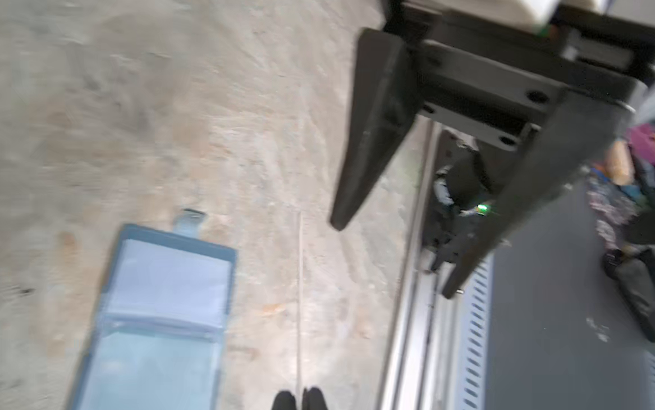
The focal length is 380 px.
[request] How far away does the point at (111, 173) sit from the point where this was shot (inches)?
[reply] around 13.1 inches
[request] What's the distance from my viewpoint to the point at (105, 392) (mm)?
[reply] around 266 millimetres
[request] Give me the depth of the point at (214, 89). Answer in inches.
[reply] around 16.6 inches
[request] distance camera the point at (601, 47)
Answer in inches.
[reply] around 5.2 inches
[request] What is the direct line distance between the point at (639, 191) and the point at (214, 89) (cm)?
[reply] around 87.7 centimetres
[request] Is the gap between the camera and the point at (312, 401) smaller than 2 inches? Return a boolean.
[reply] false
